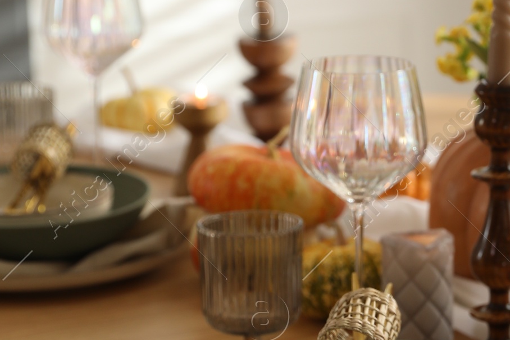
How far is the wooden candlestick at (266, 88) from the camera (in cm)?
180.6
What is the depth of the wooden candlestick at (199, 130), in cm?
167.9
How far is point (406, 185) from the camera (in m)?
1.575
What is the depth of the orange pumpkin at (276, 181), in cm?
141.6
